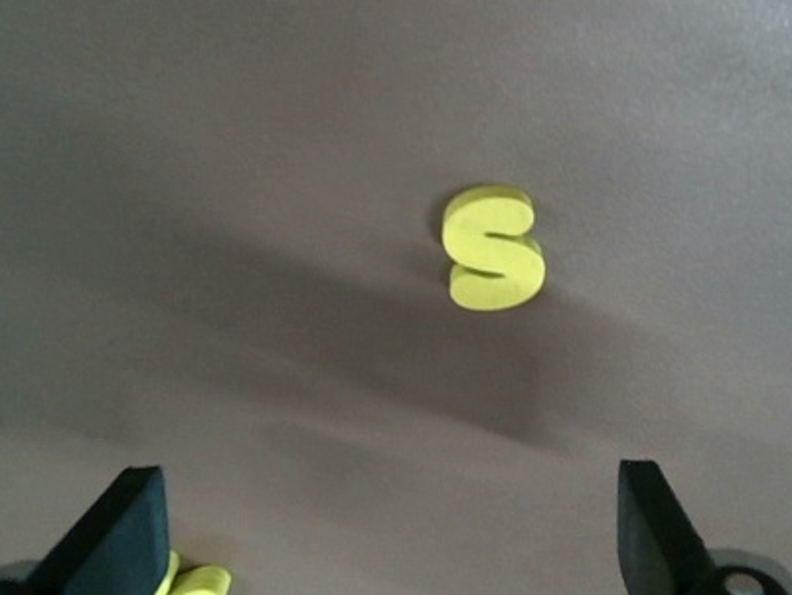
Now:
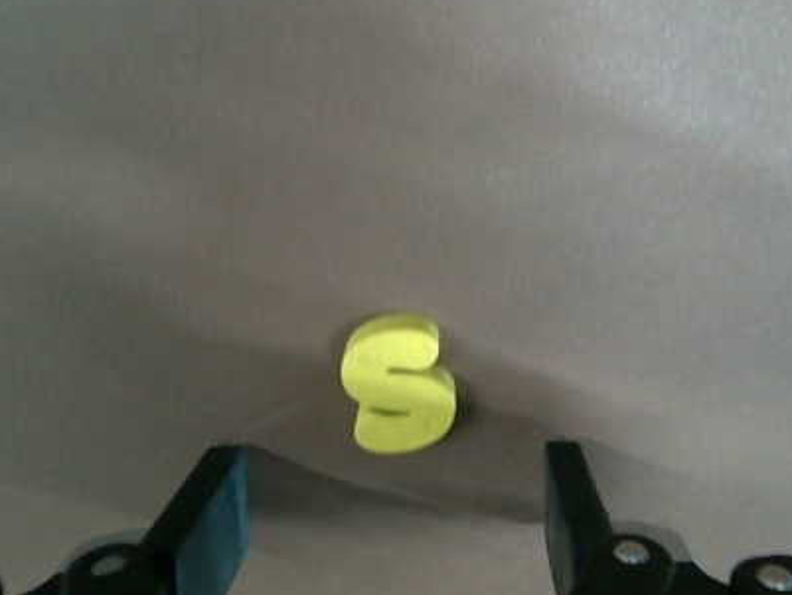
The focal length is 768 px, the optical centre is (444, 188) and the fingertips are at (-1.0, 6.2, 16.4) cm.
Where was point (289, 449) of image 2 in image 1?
[387, 303]
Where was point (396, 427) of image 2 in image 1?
[489, 288]
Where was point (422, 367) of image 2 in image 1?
[517, 233]
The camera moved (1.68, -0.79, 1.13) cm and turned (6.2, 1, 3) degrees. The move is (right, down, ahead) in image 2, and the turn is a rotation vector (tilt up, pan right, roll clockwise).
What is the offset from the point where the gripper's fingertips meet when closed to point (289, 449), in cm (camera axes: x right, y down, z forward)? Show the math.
In image 1: (387, 303)
Lens distortion: small
With the camera's turn undone = (387, 303) rotated by (-6.2, -1, -3) degrees = (381, 393)
Shift in x = 381 - 289 = 92 px
Pixels from centre = 381 - 444 = -63 px
Depth = (focal length * move right - pixels from centre * move ahead) / shift = (768 * 1.68 - (-63) * 1.13) / 92 = (1290.24 - (-71.19)) / 92 = 1361.43 / 92 = 14.8 cm
Right of the camera = (x - centre x) * depth / focal length = (289 - 444) * 14.8 / 768 = -3.0 cm
Down from the camera = (y - centre y) * depth / focal length = (449 - 188) * 14.8 / 768 = 5.0 cm
From the fingertips = (right, down, depth) - fingertips = (-3.0, 5.0, 14.8) - (-1.0, 6.2, 16.4) = (-2.0, -1.2, -1.6) cm
Would closing now pinch that exact spot? maybe
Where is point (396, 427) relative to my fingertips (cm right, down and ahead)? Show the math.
In image 1: (489, 288)
Lens distortion: small
With the camera's turn undone = (489, 288) rotated by (-6.2, -1, -3) degrees = (484, 372)
Shift in x = 484 - 396 = 88 px
Pixels from centre = 484 - 444 = 40 px
Depth = (focal length * move right - pixels from centre * move ahead) / shift = (768 * 1.68 - 40 * 1.13) / 88 = (1290.24 - 45.2) / 88 = 1245.04 / 88 = 14.1 cm
Right of the camera = (x - centre x) * depth / focal length = (396 - 444) * 14.1 / 768 = -0.9 cm
Down from the camera = (y - centre y) * depth / focal length = (427 - 188) * 14.1 / 768 = 4.4 cm
From the fingertips = (right, down, depth) - fingertips = (-0.9, 4.4, 14.1) - (-1.0, 6.2, 16.4) = (0.1, -1.8, -2.3) cm
Would closing now pinch that exact spot? no
